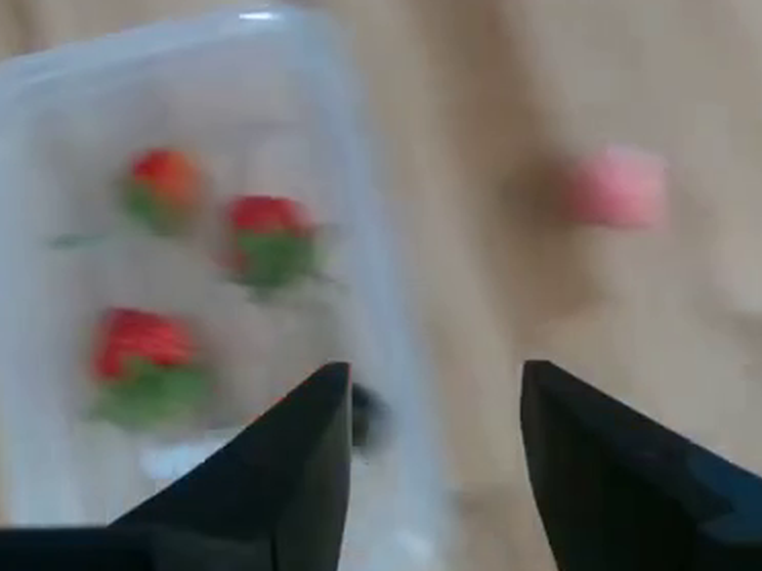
Depth-wise, along the approach, the green-topped strawberry located at 148,367 lies in front of the fingers by 101 millimeters.
From the hand's current position, the green-topped strawberry located at 148,367 is to the left.
